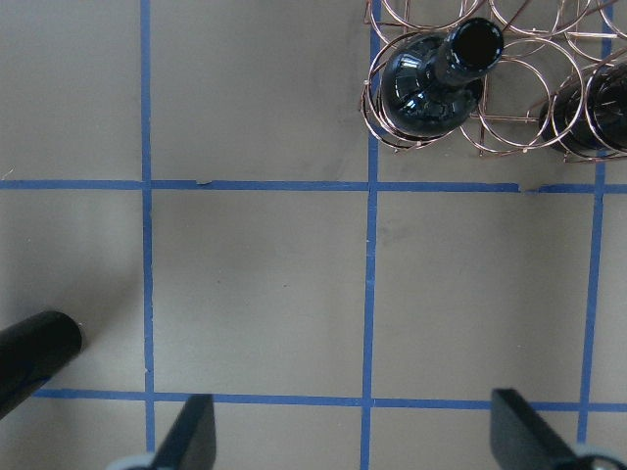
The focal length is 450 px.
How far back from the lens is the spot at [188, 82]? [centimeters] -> 48.0 cm
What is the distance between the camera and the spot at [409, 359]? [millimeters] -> 497 mm
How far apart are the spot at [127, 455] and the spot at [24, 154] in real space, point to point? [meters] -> 0.359 m
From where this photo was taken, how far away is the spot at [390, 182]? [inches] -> 18.9 in
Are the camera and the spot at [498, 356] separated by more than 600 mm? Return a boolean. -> False
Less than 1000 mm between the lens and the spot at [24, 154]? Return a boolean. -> True
